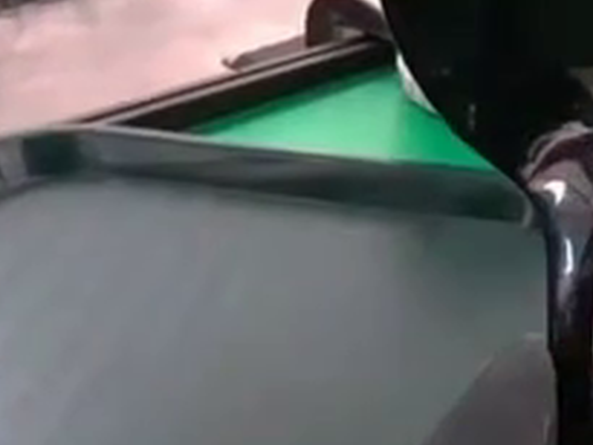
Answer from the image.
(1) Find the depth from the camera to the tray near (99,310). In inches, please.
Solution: 18.3 in
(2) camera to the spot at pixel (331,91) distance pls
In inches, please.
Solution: 25.2 in
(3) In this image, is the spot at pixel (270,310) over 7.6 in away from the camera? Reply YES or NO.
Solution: YES
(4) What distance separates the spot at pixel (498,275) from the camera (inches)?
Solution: 18.1 in
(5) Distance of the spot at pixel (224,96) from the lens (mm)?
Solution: 608 mm
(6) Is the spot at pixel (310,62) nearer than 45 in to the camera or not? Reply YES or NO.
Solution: YES
